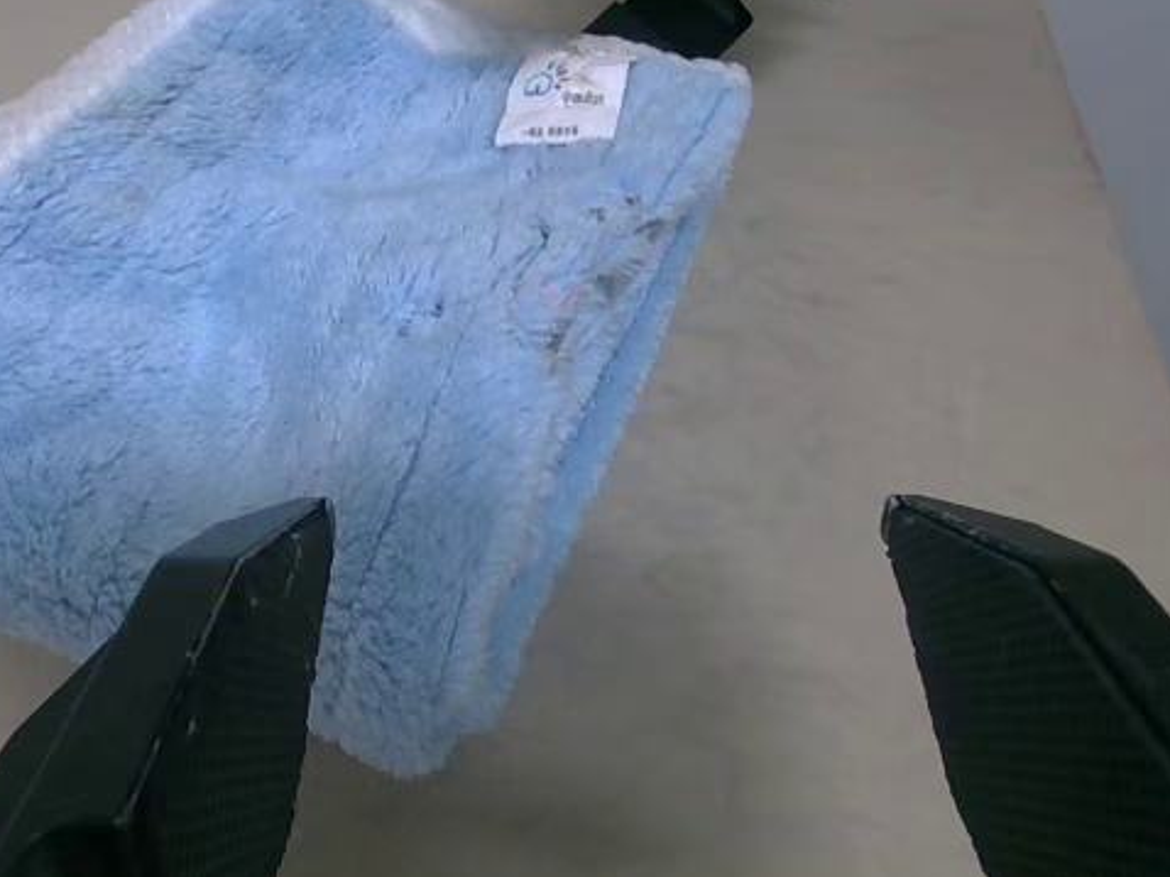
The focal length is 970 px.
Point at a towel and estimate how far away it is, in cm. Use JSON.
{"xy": [243, 268], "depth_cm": 16.0}
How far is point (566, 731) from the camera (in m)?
0.137
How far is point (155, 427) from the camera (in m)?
0.140
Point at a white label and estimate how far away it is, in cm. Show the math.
Location: (564, 96)
Endpoints: (511, 97), (623, 93)
Size in pixels = √((623 - 511)² + (97 - 93)²) = 112 px
Actual size ≈ 2.3 cm
Distance = focal length · actual size / size in pixels = 970 · 2.3 / 112 = 19.9 cm
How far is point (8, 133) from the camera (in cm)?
15.4
